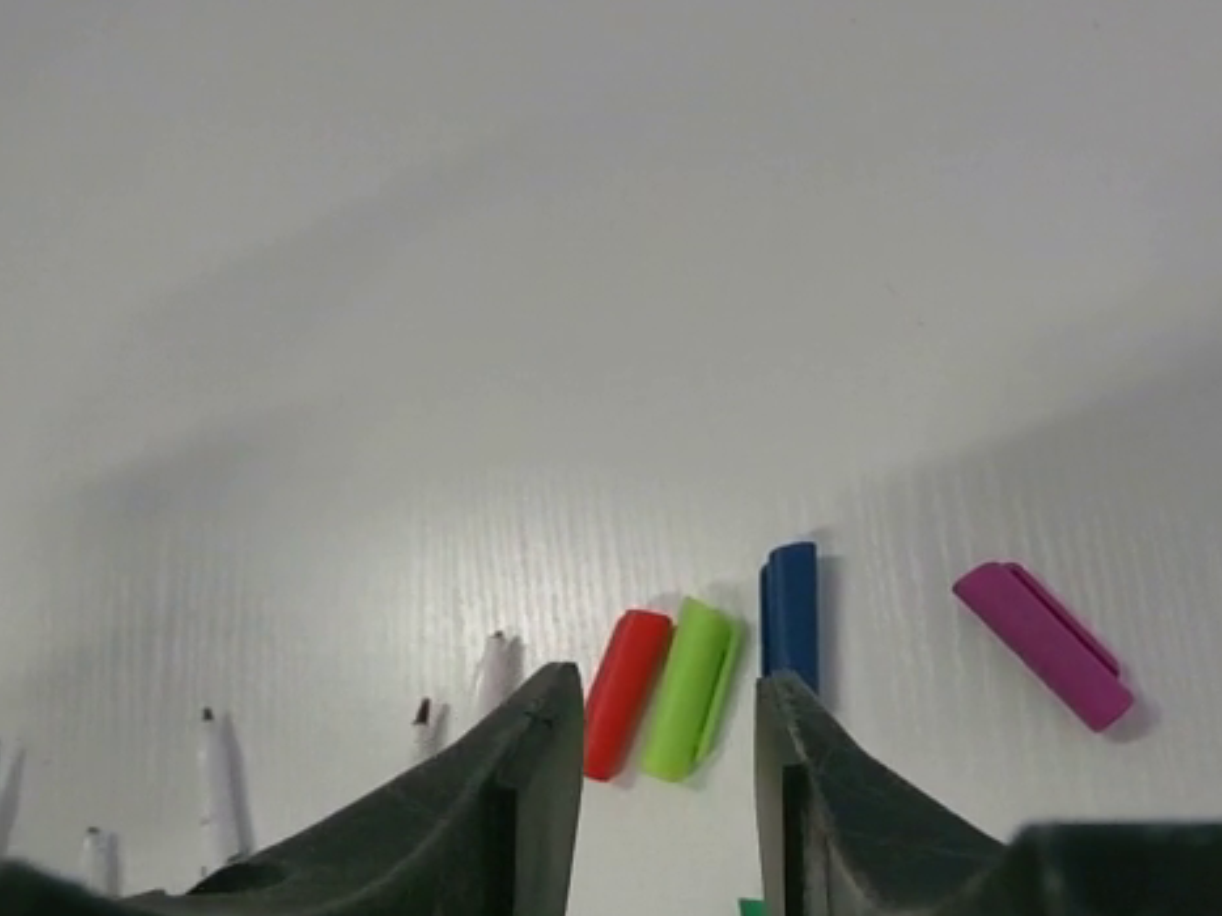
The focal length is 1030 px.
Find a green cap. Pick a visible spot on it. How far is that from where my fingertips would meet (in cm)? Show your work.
Where the fingertips would meet: at (686, 682), depth ≈ 14.9 cm
Green cap: at (702, 658), depth ≈ 23.7 cm
Ahead = object depth - fingertip depth = 23.7 - 14.9 = 8.8 cm
Right of the fingertips ≈ 0.2 cm
Down from the fingertips ≈ 0.4 cm
Straight-line distance = √(ahead² + right² + down²) = √(8.8² + 0.2² + 0.4²) = 8.8 cm
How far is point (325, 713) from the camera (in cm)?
27.8
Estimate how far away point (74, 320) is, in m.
0.352
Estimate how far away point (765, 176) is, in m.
0.268
